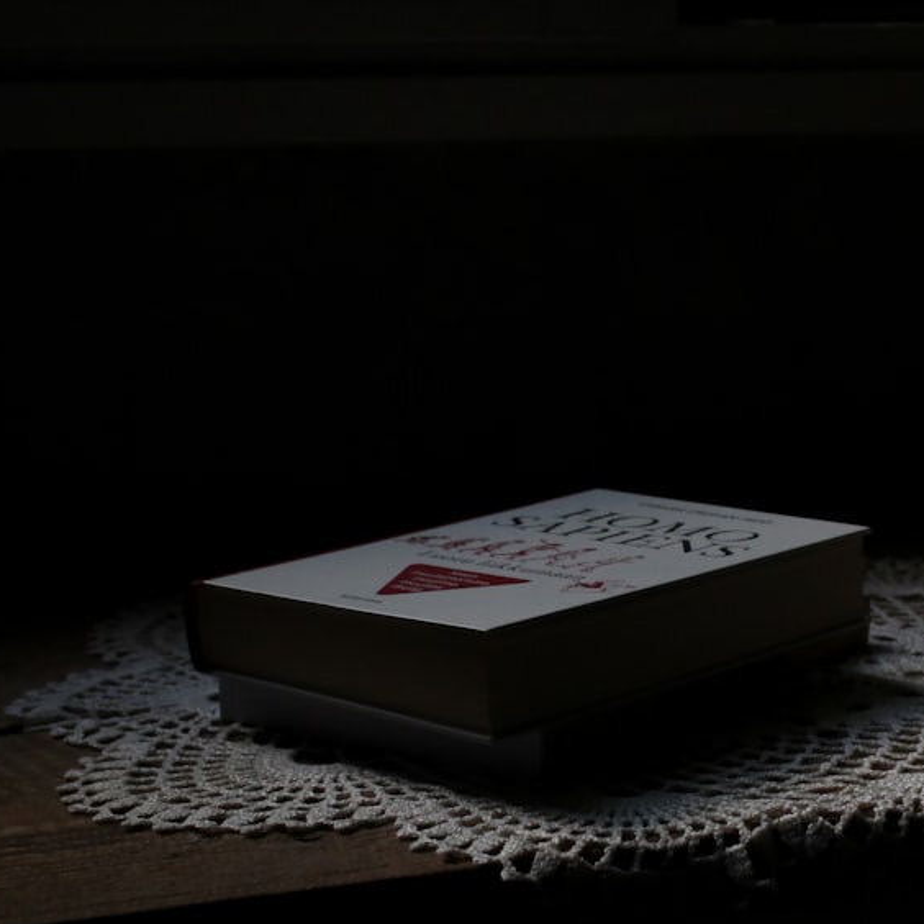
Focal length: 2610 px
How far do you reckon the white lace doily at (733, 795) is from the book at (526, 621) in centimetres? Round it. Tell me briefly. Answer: ~9 centimeters
